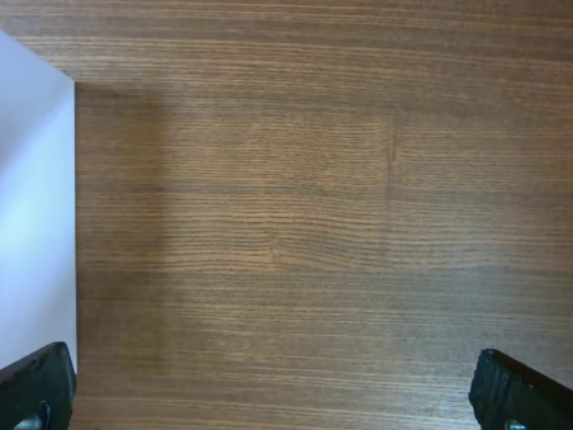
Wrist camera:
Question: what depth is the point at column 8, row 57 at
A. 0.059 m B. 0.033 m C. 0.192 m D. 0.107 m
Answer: C

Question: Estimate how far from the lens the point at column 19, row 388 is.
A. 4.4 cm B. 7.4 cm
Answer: B

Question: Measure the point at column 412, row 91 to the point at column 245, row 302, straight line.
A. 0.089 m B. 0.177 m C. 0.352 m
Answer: B

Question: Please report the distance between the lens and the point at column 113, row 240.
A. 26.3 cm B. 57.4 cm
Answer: A

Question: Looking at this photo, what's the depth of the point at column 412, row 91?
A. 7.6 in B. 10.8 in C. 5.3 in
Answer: B

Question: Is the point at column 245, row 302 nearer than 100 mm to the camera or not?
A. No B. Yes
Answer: A

